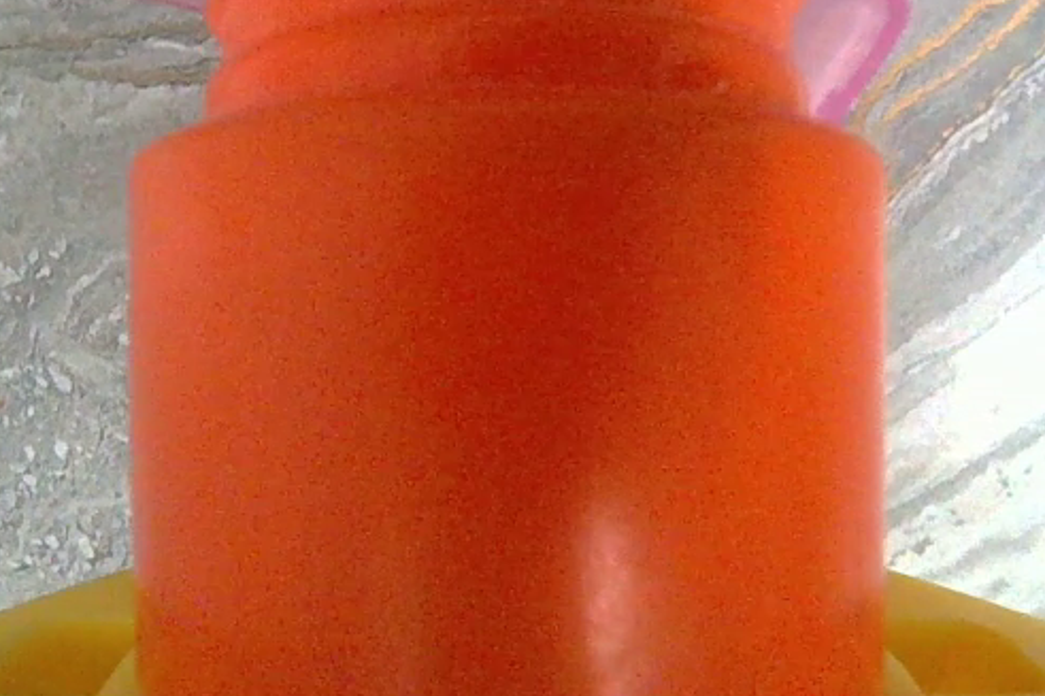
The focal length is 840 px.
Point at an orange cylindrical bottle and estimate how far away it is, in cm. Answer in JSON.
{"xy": [507, 284], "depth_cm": 4.9}
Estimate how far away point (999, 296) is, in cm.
10.2
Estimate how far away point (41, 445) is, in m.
0.15
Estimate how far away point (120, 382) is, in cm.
14.2
